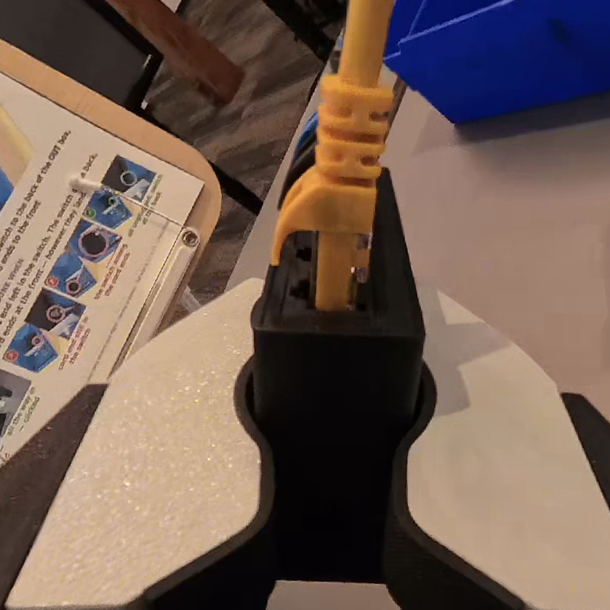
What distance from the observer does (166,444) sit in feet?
0.27

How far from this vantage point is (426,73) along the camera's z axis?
0.46 m

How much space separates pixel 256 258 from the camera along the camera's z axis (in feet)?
2.17

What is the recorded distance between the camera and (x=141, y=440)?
0.277 ft

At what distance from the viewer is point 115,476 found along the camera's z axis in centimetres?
7.8

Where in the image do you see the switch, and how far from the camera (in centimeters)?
[338, 350], 8.0 centimeters

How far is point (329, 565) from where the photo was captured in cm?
9.9

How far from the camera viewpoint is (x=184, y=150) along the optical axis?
1.554 feet

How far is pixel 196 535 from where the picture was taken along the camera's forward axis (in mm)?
70

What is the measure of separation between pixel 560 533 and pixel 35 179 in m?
0.44

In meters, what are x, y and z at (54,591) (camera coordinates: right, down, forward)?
(-0.027, 0.031, 0.064)

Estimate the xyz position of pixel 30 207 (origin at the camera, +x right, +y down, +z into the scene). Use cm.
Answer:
(-19.2, -6.7, 42.6)
